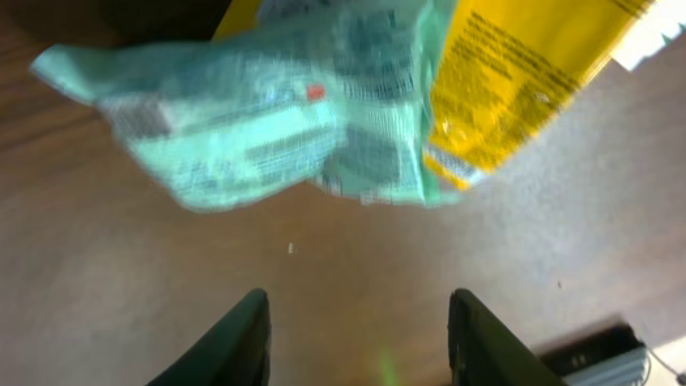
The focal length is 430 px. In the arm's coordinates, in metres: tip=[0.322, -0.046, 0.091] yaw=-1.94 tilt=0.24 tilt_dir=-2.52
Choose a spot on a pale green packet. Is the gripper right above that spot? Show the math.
Pale green packet: at (273, 107)
Spot straight below the gripper: (317, 166)
Offset right in the picture ≈ -0.012 m
Offset up in the picture ≈ 0.026 m
Picture right, in the arm's axes = (cos(yaw), sin(yaw)) = (cos(-1.94), sin(-1.94)) = (-0.361, -0.933)
Picture up, in the arm's axes = (-sin(yaw), cos(yaw)) = (0.933, -0.361)
Move = offset right * picture right + offset up * picture up = -0.012 * (-0.361, -0.933) + 0.026 * (0.933, -0.361) = (0.029, 0.002) m
New position = tip + move = (0.322, -0.046) + (0.029, 0.002) = (0.351, -0.044) m
Length of the move = sqrt(0.029^2 + 0.002^2) = 0.029 m
Lined up (within 0.02 m)? 0.029 >= 0.02, so no
